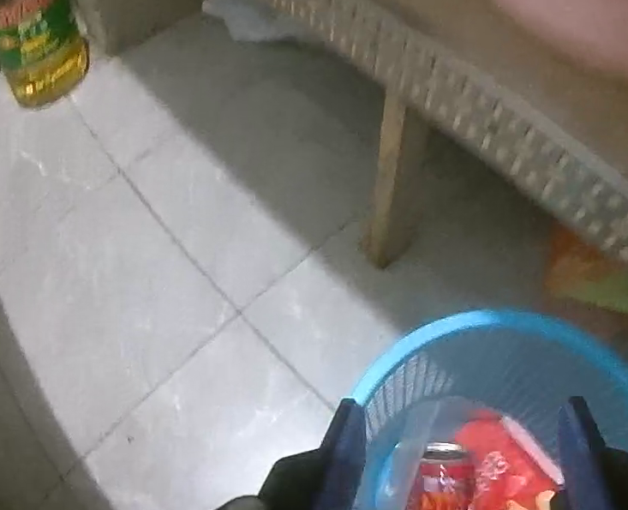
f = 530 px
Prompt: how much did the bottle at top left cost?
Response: Can't tell from a photo.

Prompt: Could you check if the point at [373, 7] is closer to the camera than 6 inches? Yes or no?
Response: No.

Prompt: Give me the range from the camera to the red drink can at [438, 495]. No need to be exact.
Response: Approx. 17 inches.

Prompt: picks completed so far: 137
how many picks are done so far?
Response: 137 picks are done so far.

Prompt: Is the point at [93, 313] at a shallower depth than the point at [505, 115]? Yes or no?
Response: No.

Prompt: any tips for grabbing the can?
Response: Grip it lightly around its sides so it doesn't dent, and lift it straight up.

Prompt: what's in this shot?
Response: A gripper is over a blue basket holding a red can and a red packet, on a grey tiled floor beside a low piece of furniture, with a bottle of yellow liquid in the corner.

